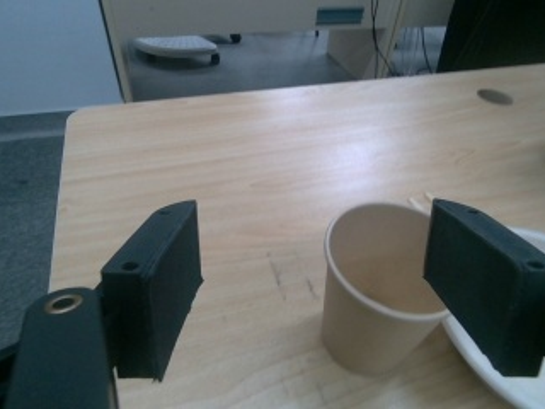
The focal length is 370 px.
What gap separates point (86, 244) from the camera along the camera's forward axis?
0.275 metres

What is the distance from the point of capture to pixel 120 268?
2.70 inches

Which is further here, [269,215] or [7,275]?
[7,275]

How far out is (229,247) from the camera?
28.0 centimetres

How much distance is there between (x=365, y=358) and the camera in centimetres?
19.7

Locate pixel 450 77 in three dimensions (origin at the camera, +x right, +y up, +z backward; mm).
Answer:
(269, 192, -553)

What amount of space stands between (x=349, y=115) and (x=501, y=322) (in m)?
0.398

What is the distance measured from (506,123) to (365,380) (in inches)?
15.72

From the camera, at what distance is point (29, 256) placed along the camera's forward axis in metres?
0.981

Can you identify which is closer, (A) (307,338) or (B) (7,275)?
(A) (307,338)

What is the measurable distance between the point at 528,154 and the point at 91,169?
0.459m

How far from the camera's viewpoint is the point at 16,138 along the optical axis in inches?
53.77

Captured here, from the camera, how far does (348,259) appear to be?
227 mm

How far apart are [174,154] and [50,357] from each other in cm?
32.4

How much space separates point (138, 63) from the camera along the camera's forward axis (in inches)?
74.28

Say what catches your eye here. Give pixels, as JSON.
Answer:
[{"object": "cup", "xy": [375, 295]}]

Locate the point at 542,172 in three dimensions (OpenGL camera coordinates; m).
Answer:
(0.283, 0.033, -0.381)

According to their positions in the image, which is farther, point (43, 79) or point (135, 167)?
point (43, 79)
